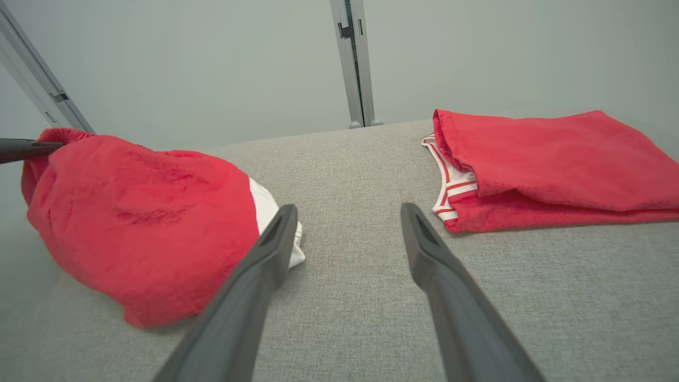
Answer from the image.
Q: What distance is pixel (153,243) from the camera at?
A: 20.1 centimeters
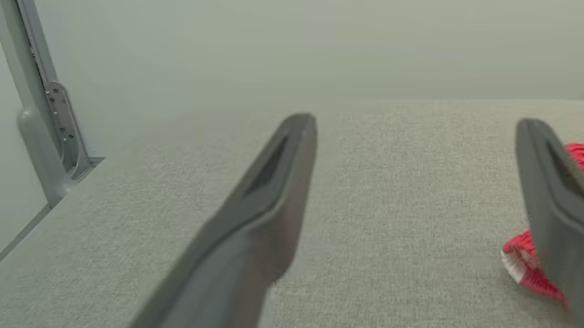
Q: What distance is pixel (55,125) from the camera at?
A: 97.7 centimeters
